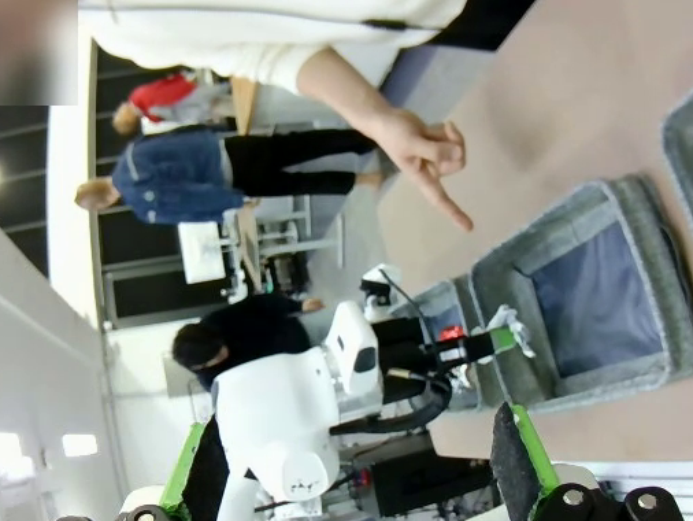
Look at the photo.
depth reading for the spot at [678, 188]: 36.1 centimeters.
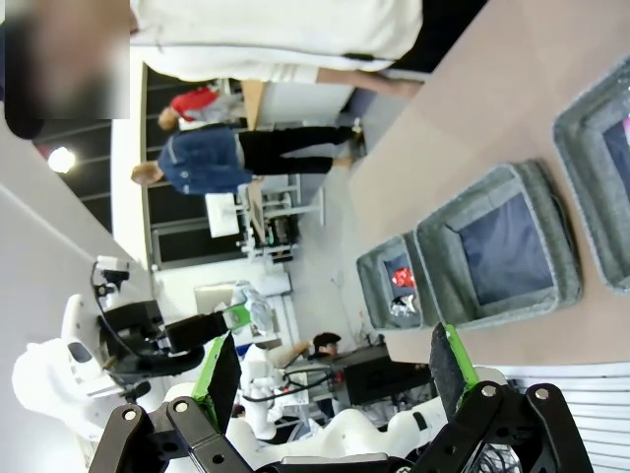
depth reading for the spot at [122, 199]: 584.8 centimeters.
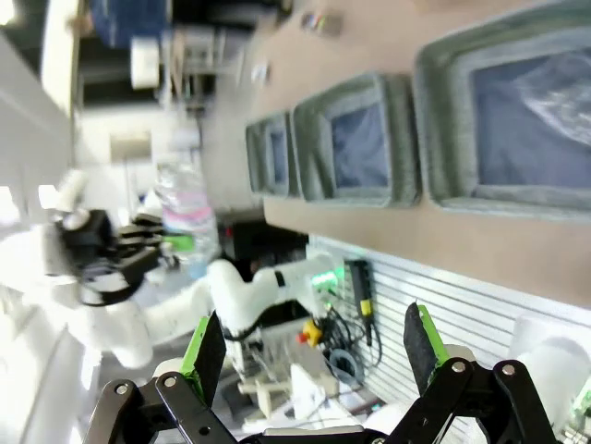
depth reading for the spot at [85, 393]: 337.3 centimeters.
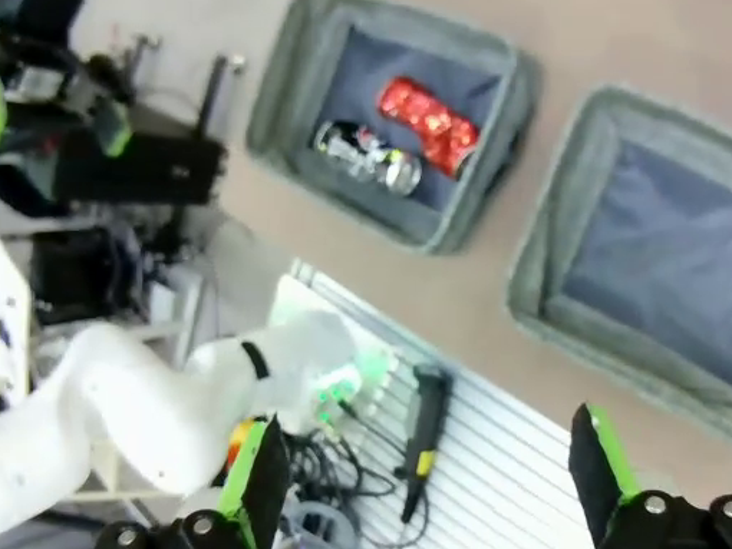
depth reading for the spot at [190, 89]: 219.4 centimeters.
